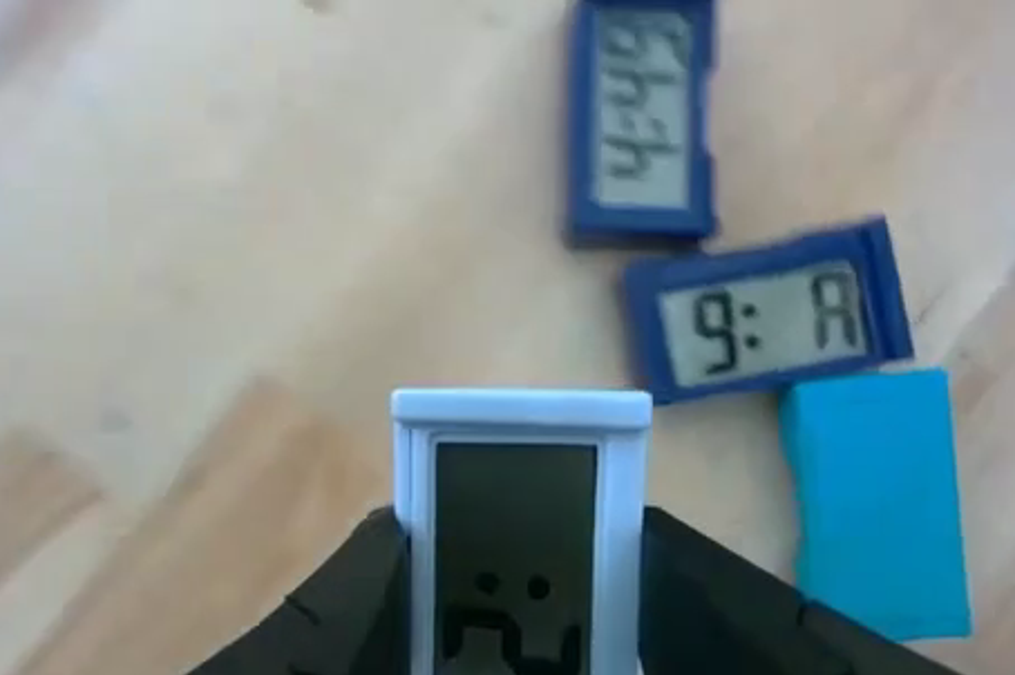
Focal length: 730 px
> With the teal block at [866, 425] as the fixed target, is the blue clock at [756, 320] moved down or up in the image?
Down.
> Is the blue clock skinnier than 1 cm? Write 1 for yes and 0 for no.
0
> Must the teal block at [866, 425] go left or right to be in the horizontal centre of the picture?
Left.
